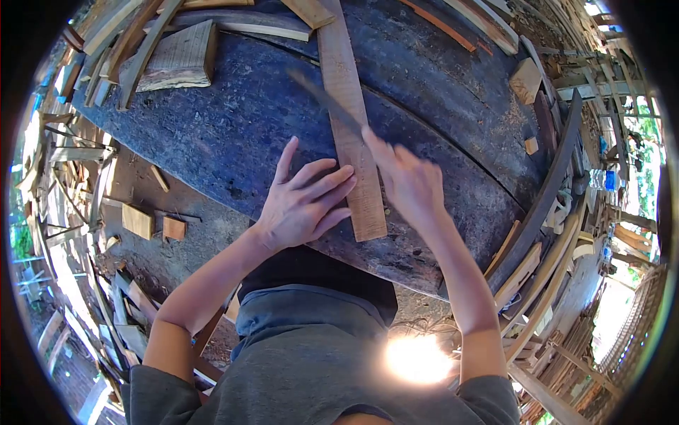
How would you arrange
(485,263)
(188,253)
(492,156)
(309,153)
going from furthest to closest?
1. (188,253)
2. (485,263)
3. (492,156)
4. (309,153)

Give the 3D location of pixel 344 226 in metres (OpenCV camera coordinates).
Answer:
(0.004, 0.021, 0.336)

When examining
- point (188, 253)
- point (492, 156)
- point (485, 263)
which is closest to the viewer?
point (492, 156)

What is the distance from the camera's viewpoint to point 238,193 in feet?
0.993

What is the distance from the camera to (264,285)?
39.7 centimetres

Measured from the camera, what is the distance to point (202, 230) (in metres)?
0.943

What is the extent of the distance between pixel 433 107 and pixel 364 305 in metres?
0.375

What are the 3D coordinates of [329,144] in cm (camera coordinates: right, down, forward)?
(-1.8, -10.0, 30.7)

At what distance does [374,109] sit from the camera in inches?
12.20

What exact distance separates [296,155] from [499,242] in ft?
1.491

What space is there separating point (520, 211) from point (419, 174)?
35.8cm

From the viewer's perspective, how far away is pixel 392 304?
0.435 metres

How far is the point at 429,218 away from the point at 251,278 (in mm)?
350

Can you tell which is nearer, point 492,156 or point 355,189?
point 355,189

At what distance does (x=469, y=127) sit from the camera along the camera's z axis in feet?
1.104

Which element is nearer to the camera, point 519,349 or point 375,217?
point 375,217

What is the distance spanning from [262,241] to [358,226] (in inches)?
5.54

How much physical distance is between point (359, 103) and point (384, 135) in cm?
6.5

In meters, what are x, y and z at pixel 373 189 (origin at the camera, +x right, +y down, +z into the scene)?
(0.046, -0.035, 0.317)

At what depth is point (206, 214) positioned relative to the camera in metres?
0.937

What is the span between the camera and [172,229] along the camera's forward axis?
89.1 centimetres

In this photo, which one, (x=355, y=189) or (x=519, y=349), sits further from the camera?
(x=519, y=349)

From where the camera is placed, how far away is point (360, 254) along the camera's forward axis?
34.8 centimetres
